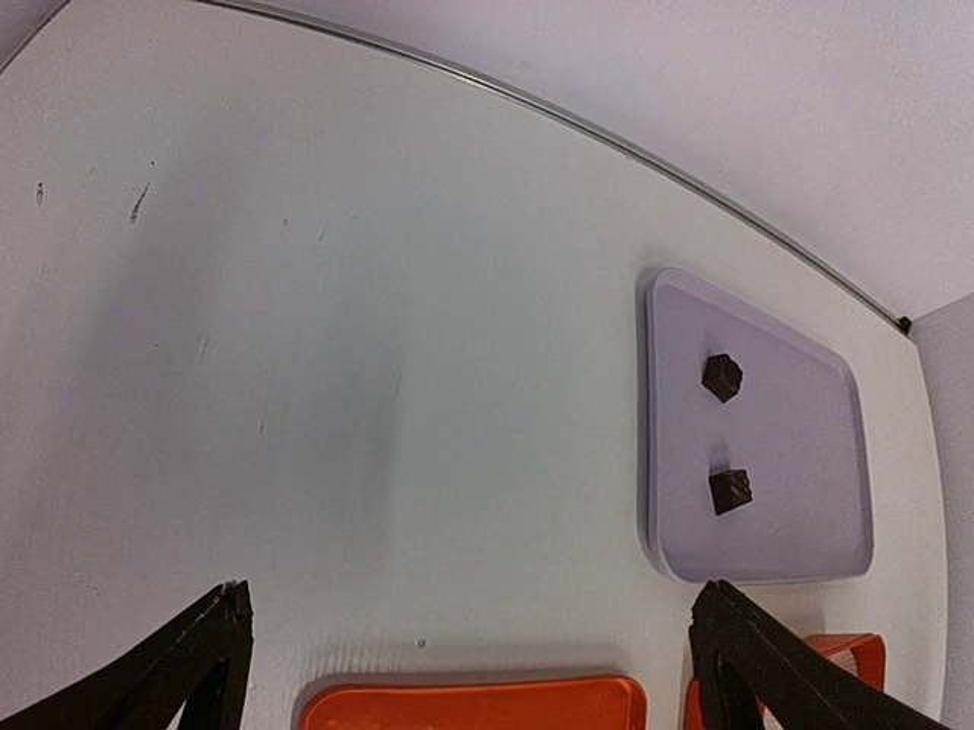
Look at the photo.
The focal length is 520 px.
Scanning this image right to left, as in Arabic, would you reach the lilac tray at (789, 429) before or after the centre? before
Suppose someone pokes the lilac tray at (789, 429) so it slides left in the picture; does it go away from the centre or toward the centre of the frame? toward the centre
